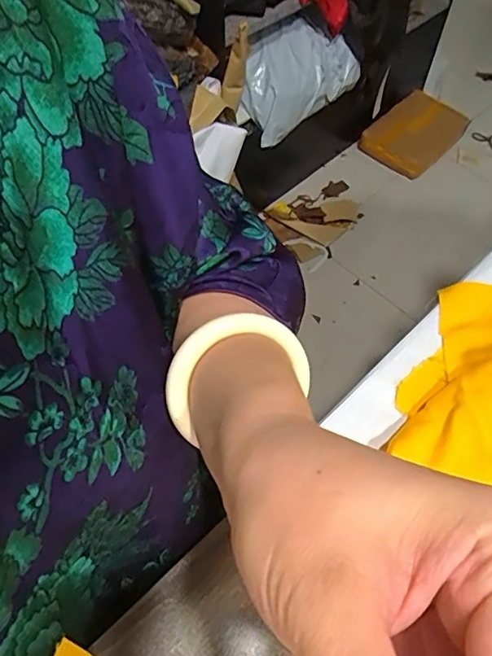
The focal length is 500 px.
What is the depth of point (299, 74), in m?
0.978
